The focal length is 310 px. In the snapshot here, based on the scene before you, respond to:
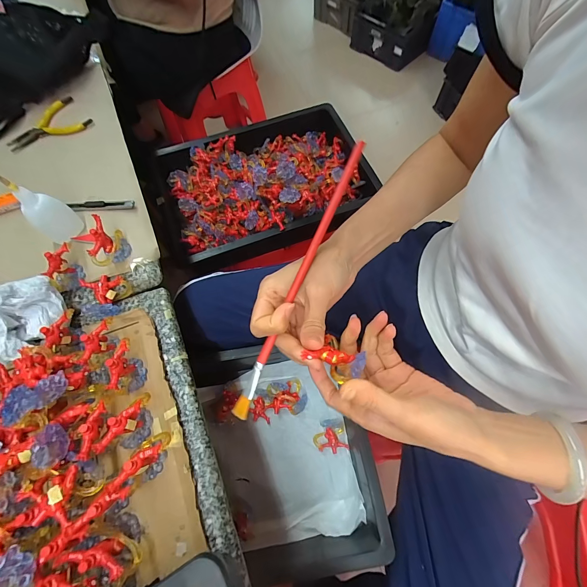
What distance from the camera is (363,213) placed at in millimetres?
311

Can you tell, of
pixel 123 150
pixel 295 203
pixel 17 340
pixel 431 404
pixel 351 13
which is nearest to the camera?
pixel 431 404

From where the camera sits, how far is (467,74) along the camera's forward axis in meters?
1.510

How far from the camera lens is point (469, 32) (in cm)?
157.5

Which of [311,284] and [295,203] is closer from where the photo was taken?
[311,284]

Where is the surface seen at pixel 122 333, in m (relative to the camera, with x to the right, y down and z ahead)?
(-0.197, 0.046, 0.352)

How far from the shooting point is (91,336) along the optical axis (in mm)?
308

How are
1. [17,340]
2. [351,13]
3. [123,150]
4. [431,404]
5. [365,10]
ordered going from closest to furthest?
[431,404]
[17,340]
[123,150]
[365,10]
[351,13]

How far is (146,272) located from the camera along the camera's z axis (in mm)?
390

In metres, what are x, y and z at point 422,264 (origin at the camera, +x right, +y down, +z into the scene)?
(0.180, -0.041, 0.424)

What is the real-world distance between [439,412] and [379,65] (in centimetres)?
196.8

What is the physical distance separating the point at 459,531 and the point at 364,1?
2194 mm

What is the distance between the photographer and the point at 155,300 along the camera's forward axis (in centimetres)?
38.0

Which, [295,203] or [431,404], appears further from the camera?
[295,203]

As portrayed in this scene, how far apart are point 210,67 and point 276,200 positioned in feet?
1.881

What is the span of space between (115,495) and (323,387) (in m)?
0.199

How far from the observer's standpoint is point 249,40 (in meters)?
1.015

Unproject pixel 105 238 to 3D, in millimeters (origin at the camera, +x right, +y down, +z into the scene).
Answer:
(-226, -66, 365)

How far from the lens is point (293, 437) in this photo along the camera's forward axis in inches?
21.08

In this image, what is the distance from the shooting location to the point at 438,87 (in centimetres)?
165.6

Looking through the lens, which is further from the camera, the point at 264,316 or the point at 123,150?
the point at 123,150

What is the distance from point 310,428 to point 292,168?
18.81 inches

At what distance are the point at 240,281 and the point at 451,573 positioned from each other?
0.485 m
